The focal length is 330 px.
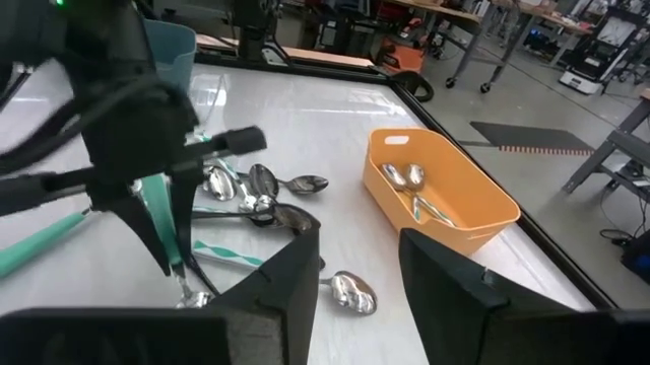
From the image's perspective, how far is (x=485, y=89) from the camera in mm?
3771

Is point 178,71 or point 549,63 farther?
point 549,63

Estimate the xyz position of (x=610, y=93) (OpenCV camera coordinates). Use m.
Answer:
(4.528, -1.443, 5.176)

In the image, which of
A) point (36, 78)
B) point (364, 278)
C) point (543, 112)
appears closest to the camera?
point (364, 278)

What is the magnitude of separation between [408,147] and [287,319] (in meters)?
0.487

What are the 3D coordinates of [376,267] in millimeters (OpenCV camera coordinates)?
(57, 97, 383)

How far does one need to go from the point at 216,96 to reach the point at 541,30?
243.25 inches

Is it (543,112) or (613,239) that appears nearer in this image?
(613,239)

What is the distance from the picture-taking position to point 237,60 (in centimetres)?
69.6

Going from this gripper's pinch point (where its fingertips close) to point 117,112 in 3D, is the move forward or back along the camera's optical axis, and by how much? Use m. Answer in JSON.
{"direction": "forward", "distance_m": 0.072}

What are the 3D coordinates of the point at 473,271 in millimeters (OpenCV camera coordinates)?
(33, 19, 73)

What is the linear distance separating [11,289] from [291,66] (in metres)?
0.623

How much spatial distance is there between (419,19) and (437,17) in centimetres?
25.4

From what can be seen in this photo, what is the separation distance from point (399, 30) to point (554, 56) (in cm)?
351.4

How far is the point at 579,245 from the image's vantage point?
6.635ft

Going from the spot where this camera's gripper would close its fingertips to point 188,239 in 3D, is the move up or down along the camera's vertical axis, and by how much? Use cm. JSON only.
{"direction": "down", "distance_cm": 2.5}

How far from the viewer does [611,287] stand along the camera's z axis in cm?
181.0

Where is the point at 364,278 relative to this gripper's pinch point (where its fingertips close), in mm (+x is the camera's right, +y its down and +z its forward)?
(31, 87, 258)

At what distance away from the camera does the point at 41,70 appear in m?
0.507

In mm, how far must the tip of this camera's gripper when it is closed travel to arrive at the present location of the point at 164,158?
157

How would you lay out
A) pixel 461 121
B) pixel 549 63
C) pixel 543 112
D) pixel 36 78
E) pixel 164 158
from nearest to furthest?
pixel 164 158 < pixel 36 78 < pixel 461 121 < pixel 543 112 < pixel 549 63

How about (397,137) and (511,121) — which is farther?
(511,121)

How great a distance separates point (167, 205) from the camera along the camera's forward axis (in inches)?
9.96

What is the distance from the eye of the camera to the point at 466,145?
2.674 meters

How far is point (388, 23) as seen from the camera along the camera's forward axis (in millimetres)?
3238

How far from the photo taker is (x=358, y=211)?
452mm

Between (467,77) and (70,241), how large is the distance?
438.5cm
